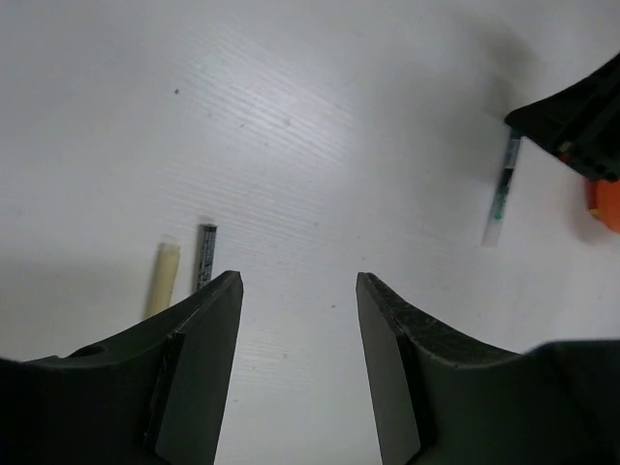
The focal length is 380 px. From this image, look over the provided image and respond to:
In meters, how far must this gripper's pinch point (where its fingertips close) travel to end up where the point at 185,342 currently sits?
0.07

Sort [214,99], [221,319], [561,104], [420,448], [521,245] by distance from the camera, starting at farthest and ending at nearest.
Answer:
[521,245] → [561,104] → [214,99] → [221,319] → [420,448]

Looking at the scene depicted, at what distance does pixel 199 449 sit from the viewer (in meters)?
0.09

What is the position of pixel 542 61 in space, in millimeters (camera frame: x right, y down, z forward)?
(237, -182, 387)

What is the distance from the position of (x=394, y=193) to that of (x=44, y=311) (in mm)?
267

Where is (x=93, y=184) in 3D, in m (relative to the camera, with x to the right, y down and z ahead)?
(-0.129, -0.032, 0.222)

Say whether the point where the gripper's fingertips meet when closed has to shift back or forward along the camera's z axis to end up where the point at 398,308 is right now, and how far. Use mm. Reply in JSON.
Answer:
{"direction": "back", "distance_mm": 48}

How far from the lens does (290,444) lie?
330 mm

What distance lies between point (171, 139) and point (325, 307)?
0.577 ft

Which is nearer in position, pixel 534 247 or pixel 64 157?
pixel 64 157

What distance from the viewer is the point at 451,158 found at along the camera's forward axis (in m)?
0.35

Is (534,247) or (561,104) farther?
(534,247)

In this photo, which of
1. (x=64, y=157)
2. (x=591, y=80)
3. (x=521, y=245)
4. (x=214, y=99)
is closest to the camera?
(x=64, y=157)

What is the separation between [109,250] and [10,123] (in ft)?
0.28

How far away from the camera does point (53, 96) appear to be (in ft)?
0.67

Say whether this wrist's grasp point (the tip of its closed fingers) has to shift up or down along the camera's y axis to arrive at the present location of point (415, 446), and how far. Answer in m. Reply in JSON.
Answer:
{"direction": "down", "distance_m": 0.024}

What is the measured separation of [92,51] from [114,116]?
0.04 m

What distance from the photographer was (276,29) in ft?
0.83

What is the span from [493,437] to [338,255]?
270 millimetres

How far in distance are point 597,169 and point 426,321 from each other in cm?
31.8

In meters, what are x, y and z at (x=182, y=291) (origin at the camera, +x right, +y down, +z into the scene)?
(-0.089, 0.036, 0.259)

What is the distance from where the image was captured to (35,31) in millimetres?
196

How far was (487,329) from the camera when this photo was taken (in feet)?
1.42

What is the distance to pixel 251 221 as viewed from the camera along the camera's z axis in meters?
0.27

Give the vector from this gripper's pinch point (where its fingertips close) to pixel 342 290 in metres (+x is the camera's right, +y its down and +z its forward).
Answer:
(0.031, 0.028, 0.174)

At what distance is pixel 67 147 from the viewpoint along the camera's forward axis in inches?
8.36

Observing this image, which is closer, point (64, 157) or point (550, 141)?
point (64, 157)
